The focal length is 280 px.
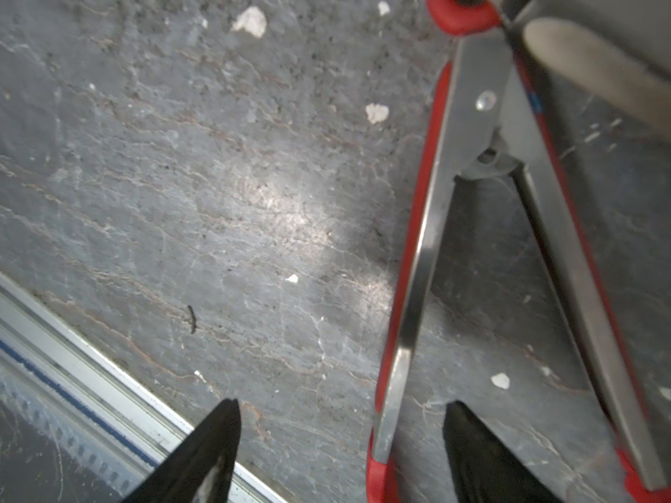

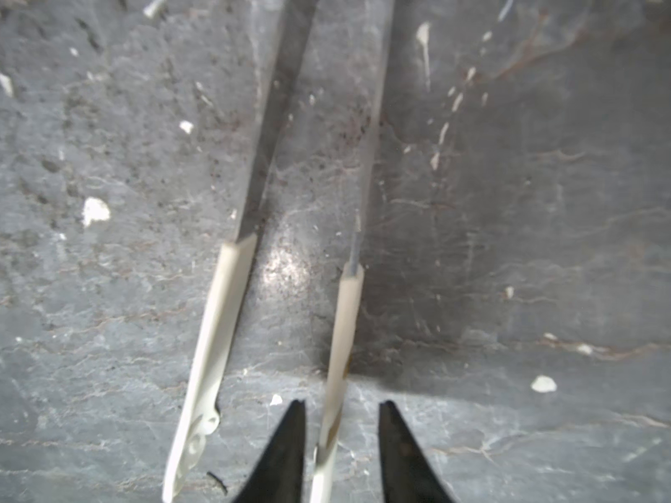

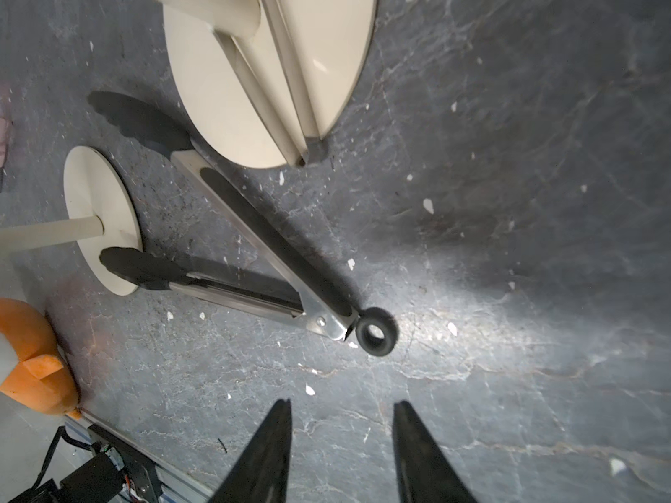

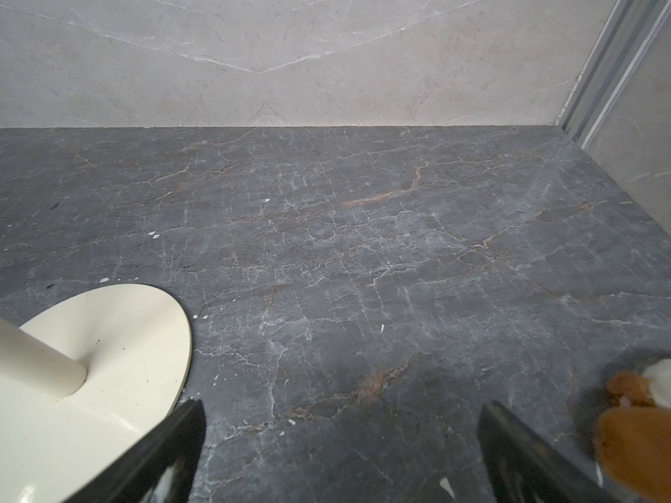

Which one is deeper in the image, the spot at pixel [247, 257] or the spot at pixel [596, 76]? The spot at pixel [596, 76]
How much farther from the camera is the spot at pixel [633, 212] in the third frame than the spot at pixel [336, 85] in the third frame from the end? 2.2 cm
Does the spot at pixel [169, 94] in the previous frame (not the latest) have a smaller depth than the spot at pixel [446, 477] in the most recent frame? No
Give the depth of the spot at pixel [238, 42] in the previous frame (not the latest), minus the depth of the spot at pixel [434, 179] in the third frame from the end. 7.8 cm
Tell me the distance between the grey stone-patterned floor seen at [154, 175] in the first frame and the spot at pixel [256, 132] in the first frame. 5.5 cm
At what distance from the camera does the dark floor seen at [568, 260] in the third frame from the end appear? 7.8 cm
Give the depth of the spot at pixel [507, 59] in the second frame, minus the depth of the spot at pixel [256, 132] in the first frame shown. -4.6 cm
